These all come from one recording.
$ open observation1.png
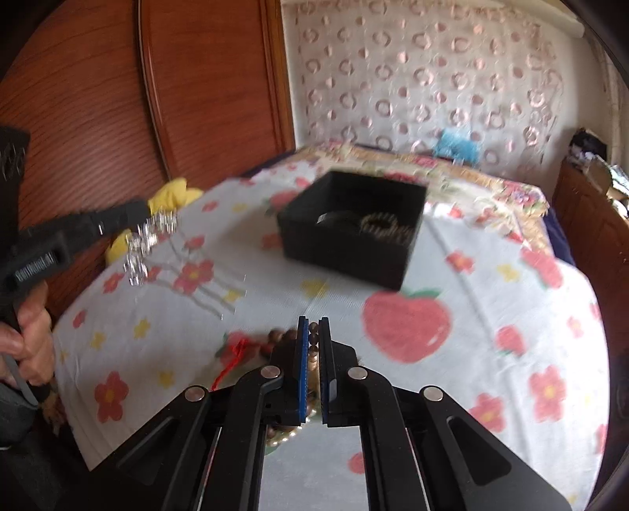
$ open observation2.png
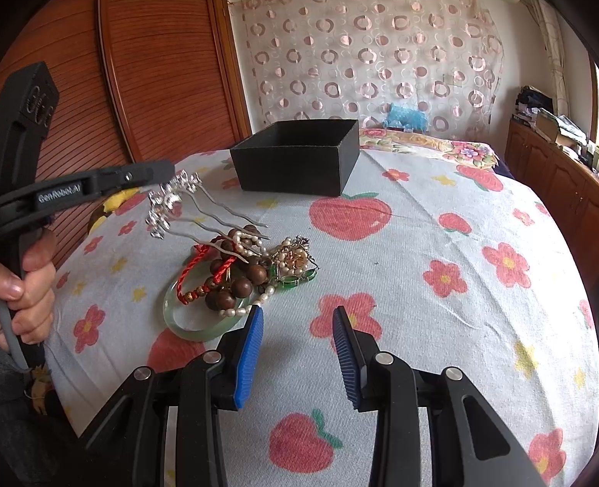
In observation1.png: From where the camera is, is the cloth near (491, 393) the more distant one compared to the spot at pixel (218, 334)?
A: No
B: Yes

A

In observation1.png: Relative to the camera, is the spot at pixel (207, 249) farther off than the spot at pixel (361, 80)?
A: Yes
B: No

B

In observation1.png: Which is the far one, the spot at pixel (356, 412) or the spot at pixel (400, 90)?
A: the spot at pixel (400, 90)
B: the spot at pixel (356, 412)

A

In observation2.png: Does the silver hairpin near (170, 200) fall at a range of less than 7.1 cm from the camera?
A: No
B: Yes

A

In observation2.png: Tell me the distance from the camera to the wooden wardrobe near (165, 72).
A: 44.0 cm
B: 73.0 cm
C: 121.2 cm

B

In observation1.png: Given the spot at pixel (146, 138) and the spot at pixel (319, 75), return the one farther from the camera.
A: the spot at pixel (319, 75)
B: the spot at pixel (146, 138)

A

